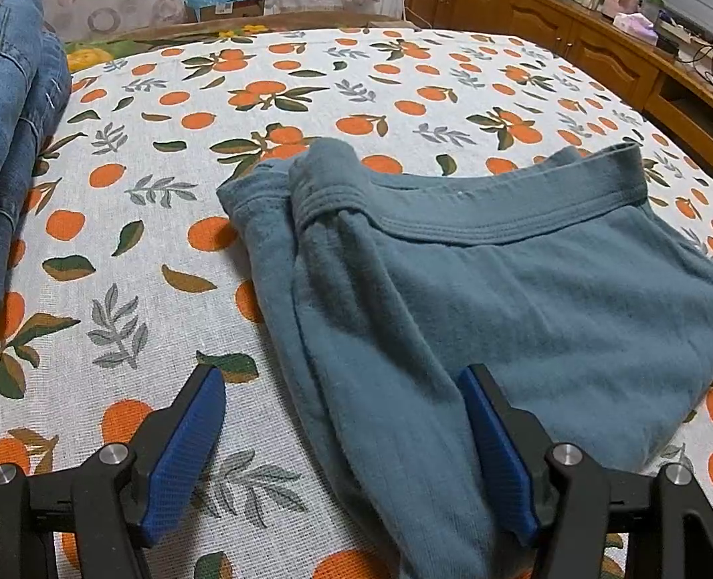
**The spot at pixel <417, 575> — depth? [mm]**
about 78 mm

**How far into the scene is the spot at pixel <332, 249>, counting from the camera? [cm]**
about 12.4 cm

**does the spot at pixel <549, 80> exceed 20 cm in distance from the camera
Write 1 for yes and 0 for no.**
1

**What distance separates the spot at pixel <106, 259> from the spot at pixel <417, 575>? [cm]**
about 15.3 cm

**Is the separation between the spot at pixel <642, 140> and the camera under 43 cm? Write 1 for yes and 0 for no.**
1

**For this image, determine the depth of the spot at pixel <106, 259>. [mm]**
about 144 mm

